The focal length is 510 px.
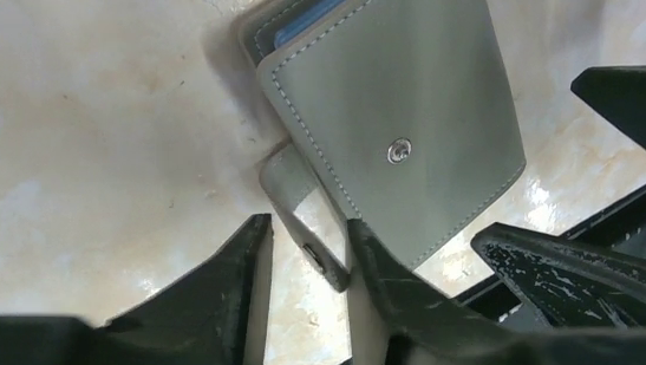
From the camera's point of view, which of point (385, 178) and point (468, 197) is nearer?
point (385, 178)

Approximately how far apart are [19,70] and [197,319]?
80 millimetres

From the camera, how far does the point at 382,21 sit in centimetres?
13.7

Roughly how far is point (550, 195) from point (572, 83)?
0.067m

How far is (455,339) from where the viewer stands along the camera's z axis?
0.066 metres

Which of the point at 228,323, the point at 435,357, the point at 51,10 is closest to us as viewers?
the point at 435,357

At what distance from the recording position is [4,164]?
12.2 centimetres

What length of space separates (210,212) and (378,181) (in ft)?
0.175

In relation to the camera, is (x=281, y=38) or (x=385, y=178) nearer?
(x=281, y=38)

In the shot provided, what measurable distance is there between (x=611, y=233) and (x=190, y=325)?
29.9 cm

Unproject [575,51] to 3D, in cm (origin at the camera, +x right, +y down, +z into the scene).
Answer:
(10.5, -5.5, 21.4)

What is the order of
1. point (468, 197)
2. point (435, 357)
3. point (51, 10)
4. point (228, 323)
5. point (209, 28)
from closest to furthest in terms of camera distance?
point (435, 357), point (228, 323), point (51, 10), point (209, 28), point (468, 197)

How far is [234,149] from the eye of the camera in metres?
0.153

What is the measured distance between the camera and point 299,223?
0.166m

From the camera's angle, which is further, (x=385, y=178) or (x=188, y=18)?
(x=385, y=178)

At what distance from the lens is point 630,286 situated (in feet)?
0.413

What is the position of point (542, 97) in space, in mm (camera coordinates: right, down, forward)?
(92, -36, 216)

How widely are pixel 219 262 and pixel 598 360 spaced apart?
0.082 meters

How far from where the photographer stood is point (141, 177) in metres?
0.142

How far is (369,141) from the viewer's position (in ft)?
0.498

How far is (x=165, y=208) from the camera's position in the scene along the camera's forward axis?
0.493 ft

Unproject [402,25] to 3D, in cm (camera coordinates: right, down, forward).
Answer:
(2.2, -4.4, 14.1)

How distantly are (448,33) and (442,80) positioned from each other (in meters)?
0.014
